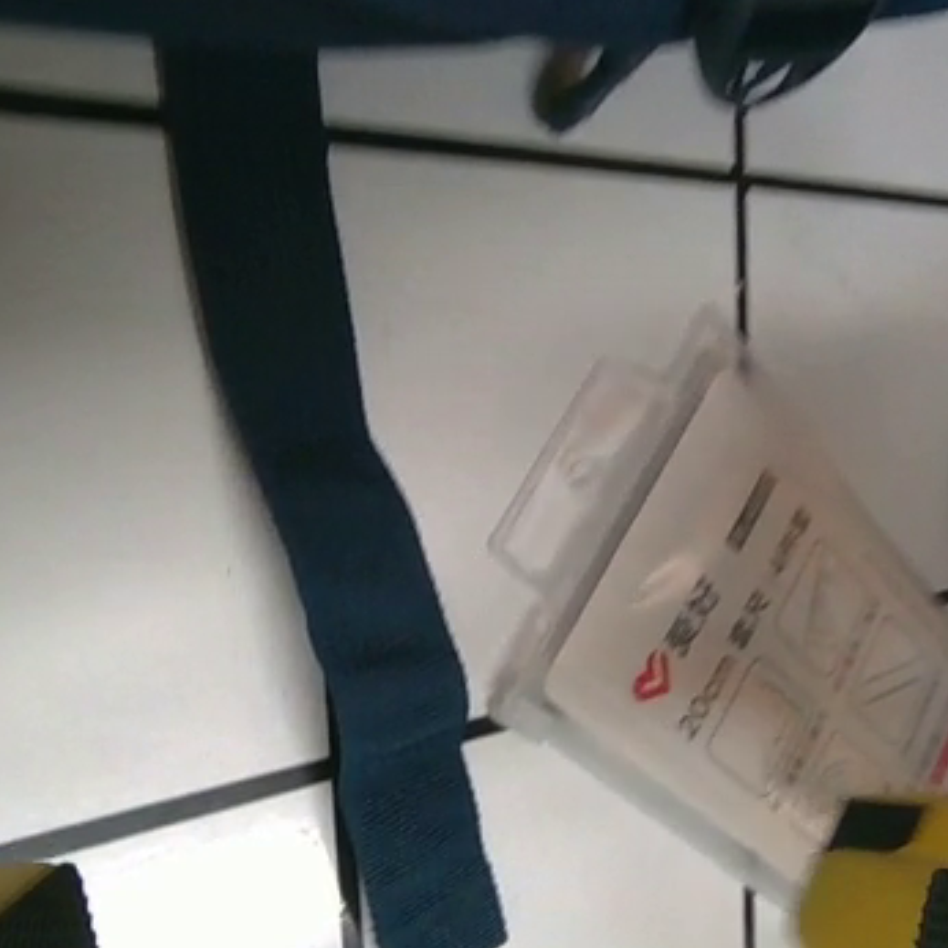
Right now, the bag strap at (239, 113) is 118 millimetres from the gripper tips.
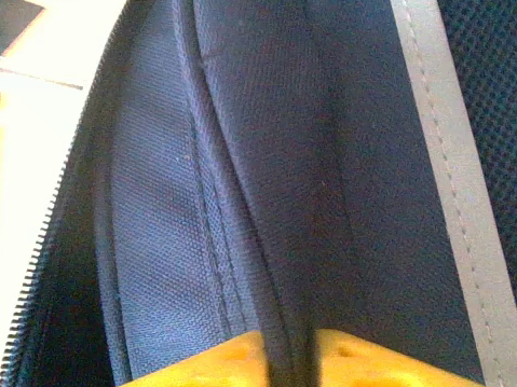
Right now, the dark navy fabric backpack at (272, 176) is 40 millimetres from the gripper tips.
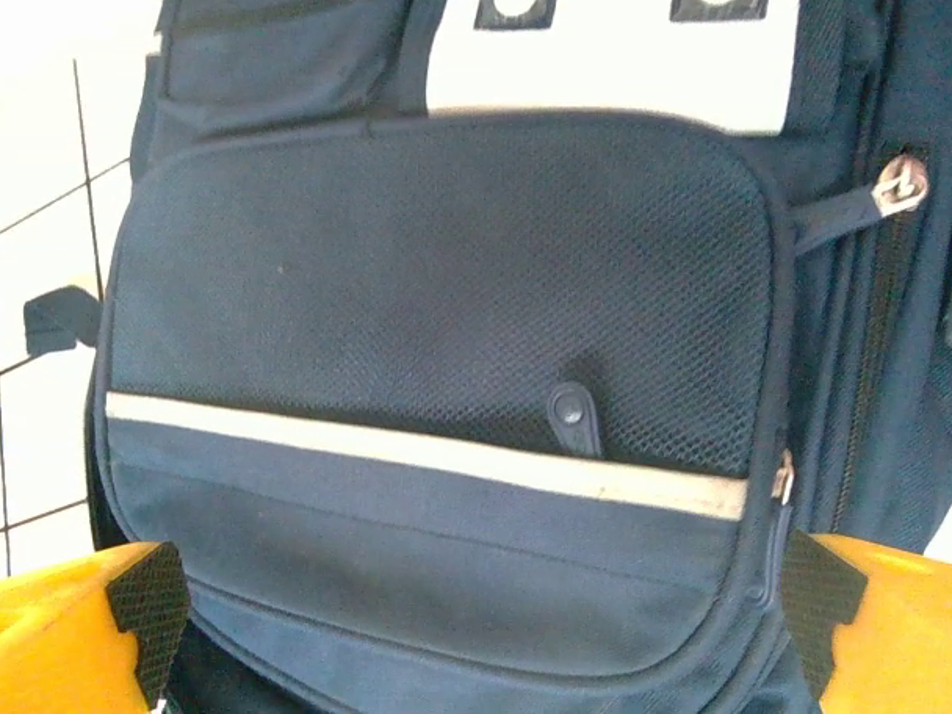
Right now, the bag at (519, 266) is 100 millimetres from the gripper tips.
